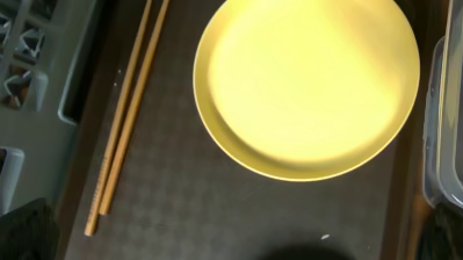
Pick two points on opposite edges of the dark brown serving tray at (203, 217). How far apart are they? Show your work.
Physical span ≈ 30.7 cm
Opposite edges: (83, 125), (420, 139)
Span in the image = √((420 - 83)² + (139 - 125)²) = 337 px
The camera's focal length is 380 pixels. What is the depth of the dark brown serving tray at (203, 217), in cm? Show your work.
Depth = focal length · physical span / span in the image = 380 · 30.7 / 337 = 34.6 cm
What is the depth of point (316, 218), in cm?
29.7
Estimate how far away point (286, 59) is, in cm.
33.4
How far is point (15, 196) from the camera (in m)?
0.324
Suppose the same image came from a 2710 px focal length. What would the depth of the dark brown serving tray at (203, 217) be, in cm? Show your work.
Depth = focal length · physical span / span in the image = 2710 · 30.7 / 337 = 246.9 cm
